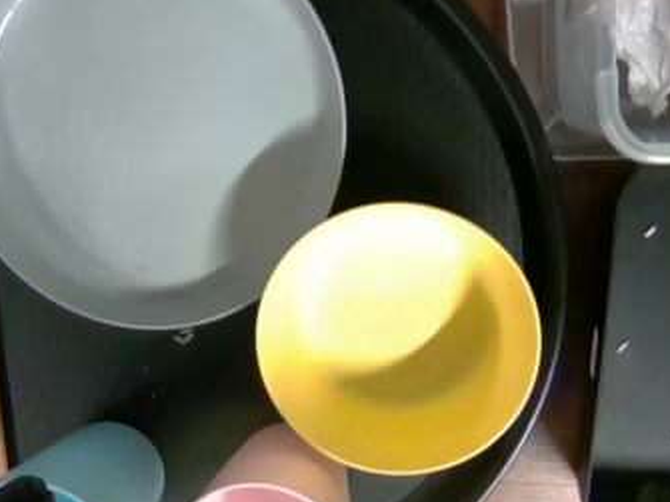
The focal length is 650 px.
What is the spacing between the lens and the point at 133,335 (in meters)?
0.335

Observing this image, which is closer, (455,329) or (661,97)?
(661,97)

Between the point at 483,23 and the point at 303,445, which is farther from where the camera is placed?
the point at 303,445

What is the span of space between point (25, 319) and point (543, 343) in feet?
0.863

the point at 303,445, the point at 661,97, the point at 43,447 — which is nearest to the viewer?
the point at 661,97

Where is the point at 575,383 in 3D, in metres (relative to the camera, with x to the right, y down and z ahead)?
(0.120, 0.066, 0.321)

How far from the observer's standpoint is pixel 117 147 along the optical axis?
1.039 ft

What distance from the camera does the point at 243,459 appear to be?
28.8 cm

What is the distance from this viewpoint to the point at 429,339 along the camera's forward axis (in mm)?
318

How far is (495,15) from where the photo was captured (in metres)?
0.294

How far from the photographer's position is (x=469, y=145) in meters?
0.303

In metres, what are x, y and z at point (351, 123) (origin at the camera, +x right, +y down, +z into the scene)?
(0.008, -0.060, 0.307)

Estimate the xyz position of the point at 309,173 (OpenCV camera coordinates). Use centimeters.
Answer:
(-1.2, -3.7, 31.0)

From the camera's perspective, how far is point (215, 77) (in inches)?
12.08

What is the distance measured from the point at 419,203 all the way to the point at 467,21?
83 millimetres

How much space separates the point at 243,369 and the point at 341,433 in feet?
0.210

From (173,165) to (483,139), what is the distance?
0.484ft

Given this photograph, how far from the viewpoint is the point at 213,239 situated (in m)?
0.319

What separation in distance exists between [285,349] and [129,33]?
16.4 centimetres

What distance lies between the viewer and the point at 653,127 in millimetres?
277

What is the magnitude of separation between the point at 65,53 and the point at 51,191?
6.7 cm

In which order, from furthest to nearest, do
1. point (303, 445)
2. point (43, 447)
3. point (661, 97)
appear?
point (43, 447)
point (303, 445)
point (661, 97)

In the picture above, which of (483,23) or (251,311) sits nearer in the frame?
(483,23)
